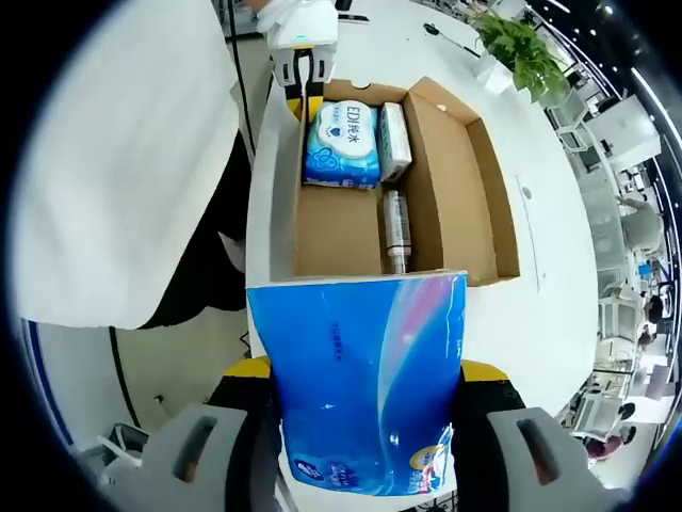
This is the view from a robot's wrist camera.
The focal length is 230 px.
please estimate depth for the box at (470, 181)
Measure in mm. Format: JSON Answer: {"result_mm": 303}
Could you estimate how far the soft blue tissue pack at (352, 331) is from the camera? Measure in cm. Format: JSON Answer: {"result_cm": 8}
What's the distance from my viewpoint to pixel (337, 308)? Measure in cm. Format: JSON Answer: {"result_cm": 8}
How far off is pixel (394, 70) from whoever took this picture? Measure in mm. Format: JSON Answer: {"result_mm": 402}
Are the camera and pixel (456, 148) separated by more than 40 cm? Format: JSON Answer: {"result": false}
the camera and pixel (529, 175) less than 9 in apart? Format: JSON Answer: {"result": false}
